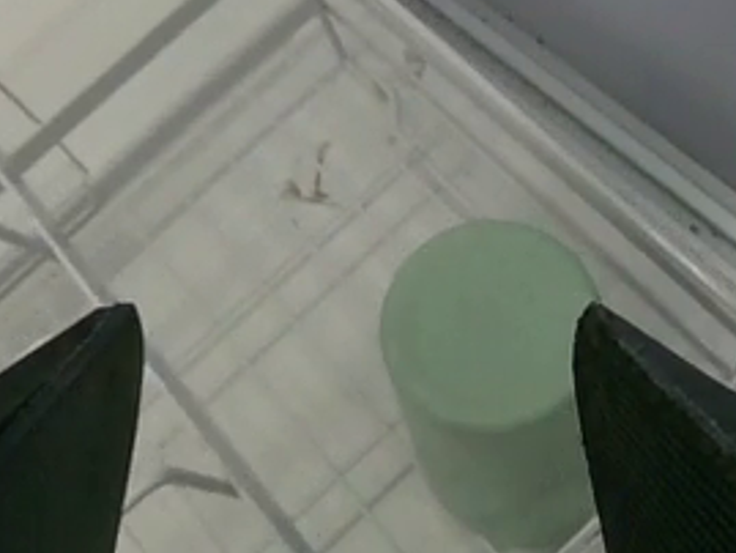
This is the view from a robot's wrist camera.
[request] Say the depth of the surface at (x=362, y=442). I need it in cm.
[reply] 46.8 cm
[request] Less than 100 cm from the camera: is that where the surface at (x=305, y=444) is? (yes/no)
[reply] yes
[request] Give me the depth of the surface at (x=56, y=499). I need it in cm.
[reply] 11.1 cm
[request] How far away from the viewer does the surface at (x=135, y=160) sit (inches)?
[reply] 21.3 in
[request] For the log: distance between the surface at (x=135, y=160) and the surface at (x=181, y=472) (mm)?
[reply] 160 mm
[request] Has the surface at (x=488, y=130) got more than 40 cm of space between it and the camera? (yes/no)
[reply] yes
